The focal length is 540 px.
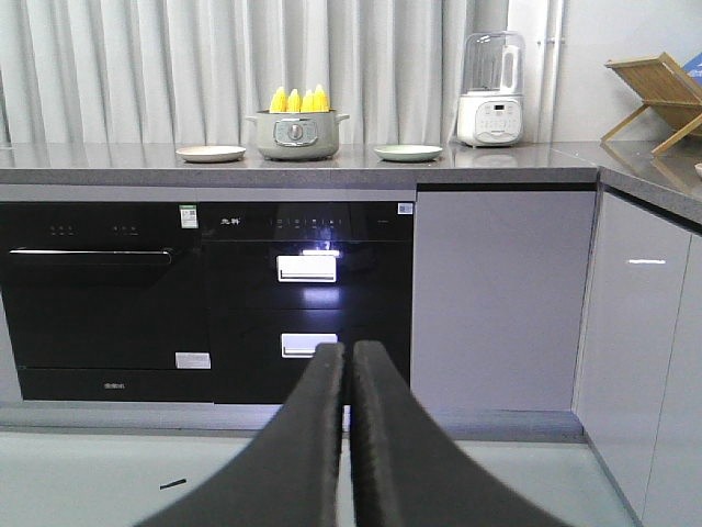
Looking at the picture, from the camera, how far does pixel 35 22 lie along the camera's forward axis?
6.493ft

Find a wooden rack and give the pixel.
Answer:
(658,99)

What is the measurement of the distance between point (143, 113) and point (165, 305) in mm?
884

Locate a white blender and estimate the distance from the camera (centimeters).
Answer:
(490,92), 179.9 centimeters

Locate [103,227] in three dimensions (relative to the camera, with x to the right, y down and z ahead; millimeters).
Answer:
(-686, -54, 1511)

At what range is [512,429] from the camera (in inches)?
64.91

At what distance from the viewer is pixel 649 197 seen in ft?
3.78

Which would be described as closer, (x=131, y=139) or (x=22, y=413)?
(x=22, y=413)

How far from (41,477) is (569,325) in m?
1.52

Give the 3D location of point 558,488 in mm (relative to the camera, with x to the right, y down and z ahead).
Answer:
(539, 629, 1440)

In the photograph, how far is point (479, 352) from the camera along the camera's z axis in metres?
1.57

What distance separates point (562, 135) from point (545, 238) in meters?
0.70

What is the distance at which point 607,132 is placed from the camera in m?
1.98

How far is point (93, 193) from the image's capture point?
1483 mm

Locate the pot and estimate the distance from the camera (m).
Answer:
[294,134], 1.499 m

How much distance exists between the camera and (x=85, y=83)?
6.664 ft

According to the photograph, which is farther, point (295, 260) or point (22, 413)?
point (22, 413)

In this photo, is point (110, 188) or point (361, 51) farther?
point (361, 51)

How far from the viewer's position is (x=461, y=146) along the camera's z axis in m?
1.88

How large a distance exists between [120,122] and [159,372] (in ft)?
3.26
